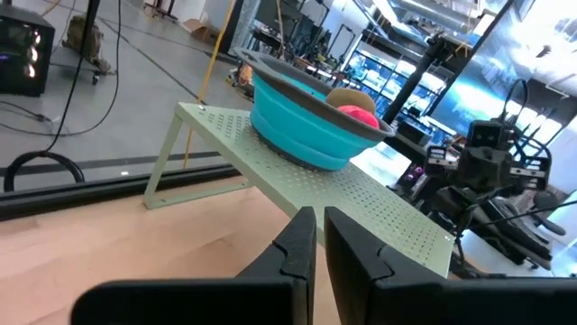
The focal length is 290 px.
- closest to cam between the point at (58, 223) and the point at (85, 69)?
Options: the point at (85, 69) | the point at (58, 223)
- the point at (58, 223)
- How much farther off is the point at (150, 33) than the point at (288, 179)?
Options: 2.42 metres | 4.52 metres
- 4.52 metres
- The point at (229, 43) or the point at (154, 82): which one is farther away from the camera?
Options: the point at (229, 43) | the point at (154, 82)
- the point at (229, 43)
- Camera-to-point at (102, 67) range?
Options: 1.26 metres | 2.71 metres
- 2.71 metres
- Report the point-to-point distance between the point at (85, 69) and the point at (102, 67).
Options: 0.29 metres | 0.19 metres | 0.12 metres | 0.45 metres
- 0.19 metres
